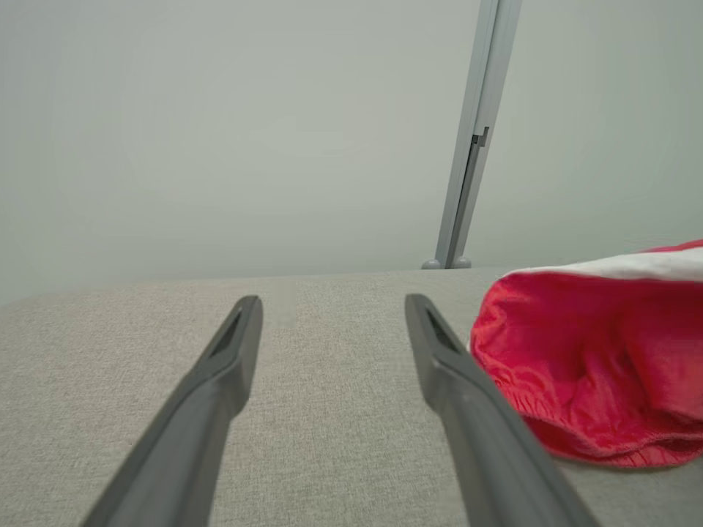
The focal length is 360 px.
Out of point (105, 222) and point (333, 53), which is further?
point (105, 222)

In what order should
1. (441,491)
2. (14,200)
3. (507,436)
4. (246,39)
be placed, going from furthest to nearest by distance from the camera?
(14,200) > (246,39) > (441,491) > (507,436)

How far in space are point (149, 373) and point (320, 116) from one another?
19.20 inches

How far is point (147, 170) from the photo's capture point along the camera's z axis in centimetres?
60.2

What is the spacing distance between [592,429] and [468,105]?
1.885 ft

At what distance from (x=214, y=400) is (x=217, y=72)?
0.610 metres

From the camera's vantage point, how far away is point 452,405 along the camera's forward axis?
0.237 ft

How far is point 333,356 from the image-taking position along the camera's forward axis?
0.286 m

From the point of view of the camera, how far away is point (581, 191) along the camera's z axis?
755 millimetres

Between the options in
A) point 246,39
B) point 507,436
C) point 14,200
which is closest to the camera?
point 507,436

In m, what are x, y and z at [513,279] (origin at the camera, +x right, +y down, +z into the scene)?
(0.105, 0.011, 0.235)

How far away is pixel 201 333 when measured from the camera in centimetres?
31.0

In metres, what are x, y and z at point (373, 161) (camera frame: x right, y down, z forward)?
(0.039, -0.183, 0.658)

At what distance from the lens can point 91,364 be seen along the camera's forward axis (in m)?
0.271

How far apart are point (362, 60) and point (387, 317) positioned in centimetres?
44.5

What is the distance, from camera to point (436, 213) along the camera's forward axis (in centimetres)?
72.6

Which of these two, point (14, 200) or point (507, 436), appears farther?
point (14, 200)

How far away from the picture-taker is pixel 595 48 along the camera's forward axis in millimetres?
629

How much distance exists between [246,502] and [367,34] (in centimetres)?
62.2

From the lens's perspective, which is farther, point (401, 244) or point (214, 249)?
point (401, 244)

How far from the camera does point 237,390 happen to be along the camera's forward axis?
0.255 ft

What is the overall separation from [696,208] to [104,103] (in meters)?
1.211

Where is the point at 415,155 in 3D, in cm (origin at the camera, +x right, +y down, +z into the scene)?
(11.6, -19.5, 66.5)
